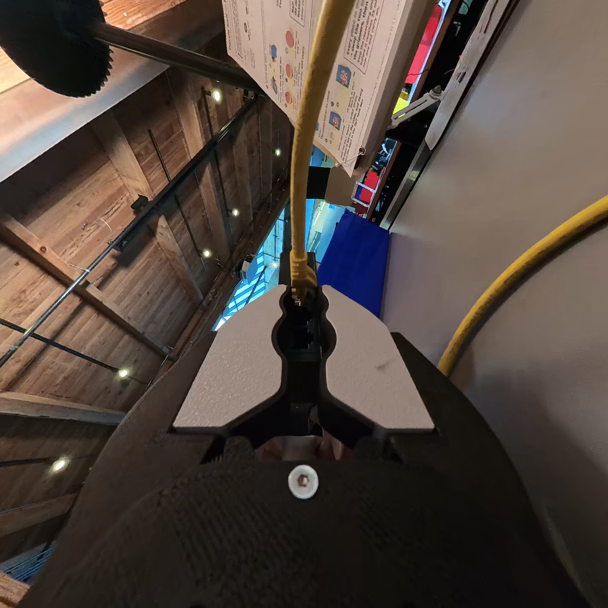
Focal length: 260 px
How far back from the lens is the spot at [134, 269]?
~3656 millimeters

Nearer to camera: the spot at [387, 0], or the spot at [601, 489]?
The spot at [601, 489]

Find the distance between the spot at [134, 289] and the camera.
~3808 millimeters

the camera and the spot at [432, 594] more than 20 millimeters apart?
Yes

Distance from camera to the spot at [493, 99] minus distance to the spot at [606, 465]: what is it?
~166 millimeters

